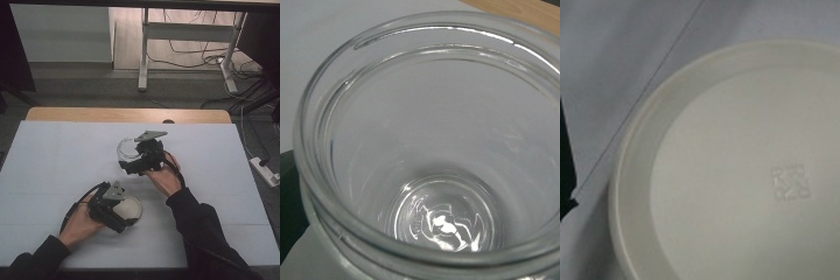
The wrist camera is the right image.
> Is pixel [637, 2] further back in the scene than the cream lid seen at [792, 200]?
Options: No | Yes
Yes
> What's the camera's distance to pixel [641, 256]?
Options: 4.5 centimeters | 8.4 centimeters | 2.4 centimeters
8.4 centimeters
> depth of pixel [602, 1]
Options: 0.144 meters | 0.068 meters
0.144 meters
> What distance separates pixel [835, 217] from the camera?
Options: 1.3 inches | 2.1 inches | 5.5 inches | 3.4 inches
3.4 inches
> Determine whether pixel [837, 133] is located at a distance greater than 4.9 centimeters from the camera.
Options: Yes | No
Yes
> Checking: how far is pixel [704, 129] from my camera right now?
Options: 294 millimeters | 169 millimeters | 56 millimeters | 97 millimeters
97 millimeters
